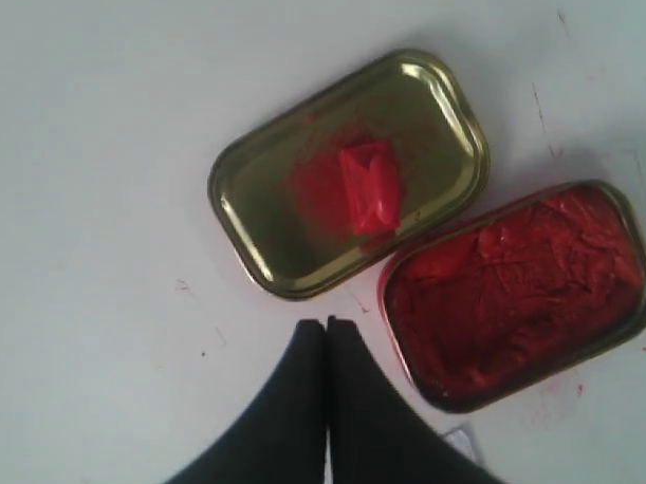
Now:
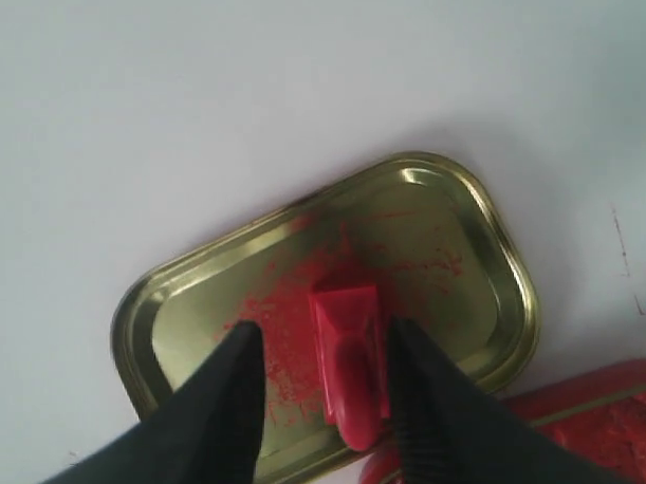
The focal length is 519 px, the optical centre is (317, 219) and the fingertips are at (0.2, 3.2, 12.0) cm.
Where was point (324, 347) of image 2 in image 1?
[355, 183]
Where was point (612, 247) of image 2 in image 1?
[533, 113]
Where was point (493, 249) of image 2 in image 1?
[458, 118]
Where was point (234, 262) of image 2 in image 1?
[285, 136]
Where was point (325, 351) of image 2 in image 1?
[355, 186]
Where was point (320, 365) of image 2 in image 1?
[352, 197]
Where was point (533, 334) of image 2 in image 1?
[486, 171]
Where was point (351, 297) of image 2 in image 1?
[371, 149]
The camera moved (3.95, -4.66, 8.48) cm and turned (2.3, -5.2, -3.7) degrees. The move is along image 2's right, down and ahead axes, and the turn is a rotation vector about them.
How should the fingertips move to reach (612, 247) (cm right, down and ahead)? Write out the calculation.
Same point in image 1: (533, 113)
Lens distortion: small
Corrected for the turn = (533, 113) rotated by (-2.3, 5.2, 3.7) degrees = (595, 147)
Parallax in y = 147 − 247 = -100 px
Pixels from centre = 147 − 219 = -72 px
Depth = (focal length × move down − pixels from centre × move ahead) ÷ parallax = (519 × (-4.66) − (-72) × 8.48) ÷ (-100) = (-2418.54 − (-610.56)) ÷ (-100) = -1807.98 ÷ (-100) = 18.1 cm
Right of the camera = (x − centre x) × depth ÷ focal length = (612 − 317) × 18.1 ÷ 519 = 10.3 cm
Down from the camera = (y − centre y) × depth ÷ focal length = (247 − 219) × 18.1 ÷ 519 = 1.0 cm
From the fingertips = (right, down, depth) − fingertips = (10.3, 1.0, 18.1) − (0.2, 3.2, 12.0) = (10.1, -2.2, 6.1) cm
Between the fingers? no
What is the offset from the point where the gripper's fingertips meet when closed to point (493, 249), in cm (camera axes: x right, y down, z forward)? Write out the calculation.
Same point in image 1: (458, 118)
Lens distortion: small
Corrected for the turn = (458, 118) rotated by (-2.3, 5.2, 3.7) degrees = (515, 148)
Parallax in y = 148 − 249 = -101 px
Pixels from centre = 148 − 219 = -71 px
Depth = (focal length × move down − pixels from centre × move ahead) ÷ parallax = (519 × (-4.66) − (-71) × 8.48) ÷ (-101) = (-2418.54 − (-602.08)) ÷ (-101) = -1816.46 ÷ (-101) = 18.0 cm
Right of the camera = (x − centre x) × depth ÷ focal length = (493 − 317) × 18.0 ÷ 519 = 6.1 cm
Down from the camera = (y − centre y) × depth ÷ focal length = (249 − 219) × 18.0 ÷ 519 = 1.0 cm
From the fingertips = (right, down, depth) − fingertips = (6.1, 1.0, 18.0) − (0.2, 3.2, 12.0) = (5.9, -2.2, 6.0) cm
Between the fingers? no
